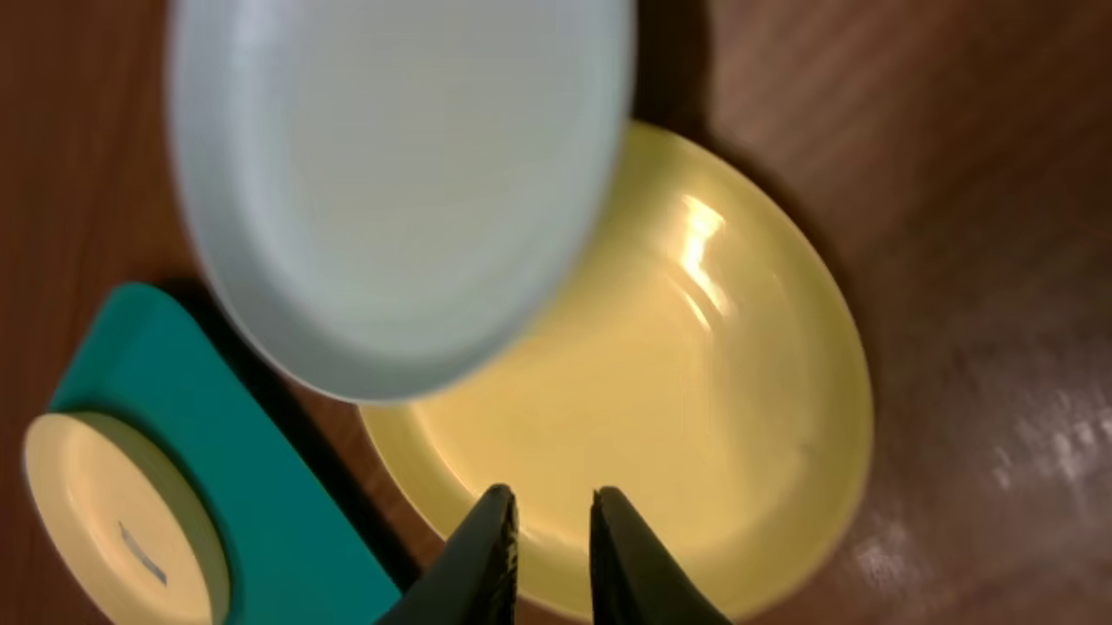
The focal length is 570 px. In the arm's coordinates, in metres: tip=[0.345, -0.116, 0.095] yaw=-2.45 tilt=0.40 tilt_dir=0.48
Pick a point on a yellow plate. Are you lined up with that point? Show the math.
Yellow plate: at (695, 400)
Spot straight below the gripper: (672, 321)
Gap right in the image ≈ 0.010 m
Gap up in the image ≈ -0.026 m
Image right, in the arm's axes = (cos(yaw), sin(yaw)) = (cos(-2.45), sin(-2.45)) = (-0.770, -0.638)
Image up, in the arm's axes = (-sin(yaw), cos(yaw)) = (0.638, -0.770)
Move = gap right · image right + gap up · image up = 0.010 · (-0.770, -0.638) + (-0.026) · (0.638, -0.770) = (-0.024, 0.014) m
Goal = tip + move = (0.345, -0.116) + (-0.024, 0.014) = (0.321, -0.102) m
Distance to move = √((-0.024)² + 0.014²) = 0.028 m
Lined up (within 0.02 m)? 0.028 ≥ 0.02, so no
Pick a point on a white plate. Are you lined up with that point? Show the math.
White plate: at (402, 174)
Spot straight below the gripper: (672, 321)
Gap right in the image ≈ -0.101 m
Gap up in the image ≈ 0.042 m
Image right, in the arm's axes = (cos(yaw), sin(yaw)) = (cos(-2.45), sin(-2.45)) = (-0.770, -0.638)
Image up, in the arm's axes = (-sin(yaw), cos(yaw)) = (0.638, -0.770)
Move = gap right · image right + gap up · image up = -0.101 · (-0.770, -0.638) + 0.042 · (0.638, -0.770) = (0.105, 0.032) m
Goal = tip + move = (0.345, -0.116) + (0.105, 0.032) = (0.450, -0.084) m
Distance to move = √(0.105² + 0.032²) = 0.110 m
Lined up (within 0.02 m)? 0.110 ≥ 0.02, so no
